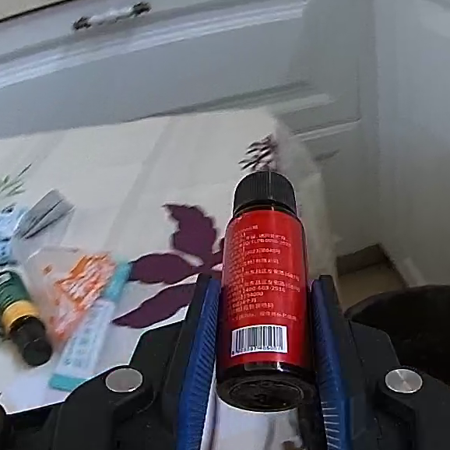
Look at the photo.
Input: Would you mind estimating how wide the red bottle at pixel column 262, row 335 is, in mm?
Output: 21 millimetres or so.
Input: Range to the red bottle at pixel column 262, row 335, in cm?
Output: The depth is 10.2 centimetres.
